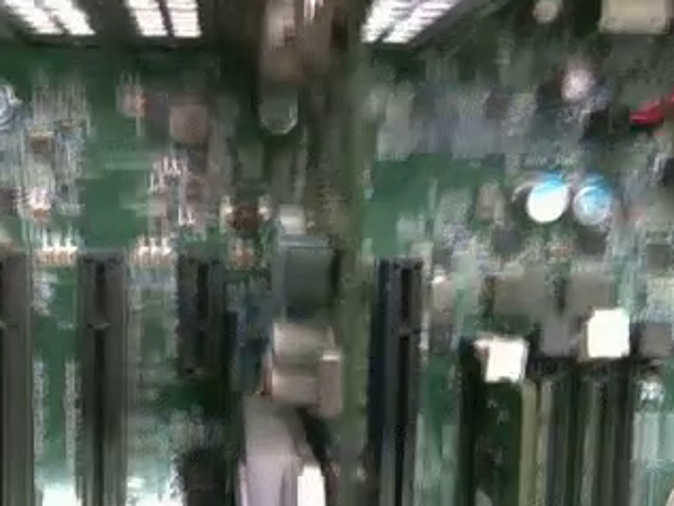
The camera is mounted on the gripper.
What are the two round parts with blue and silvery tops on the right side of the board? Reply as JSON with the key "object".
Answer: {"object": "capacitors"}
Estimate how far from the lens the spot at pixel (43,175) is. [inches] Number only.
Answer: 6.6
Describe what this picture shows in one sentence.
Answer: It is a blurry close-up of a green circuit board with long dark slots, round blue-topped components and many small electronic parts.
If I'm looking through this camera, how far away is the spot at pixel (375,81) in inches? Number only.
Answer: 7.0
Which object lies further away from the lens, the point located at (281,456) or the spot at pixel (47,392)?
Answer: spot at pixel (47,392)
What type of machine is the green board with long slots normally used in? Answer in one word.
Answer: Computer
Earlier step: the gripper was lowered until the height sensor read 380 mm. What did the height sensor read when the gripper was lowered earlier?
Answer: It read 380 mm.
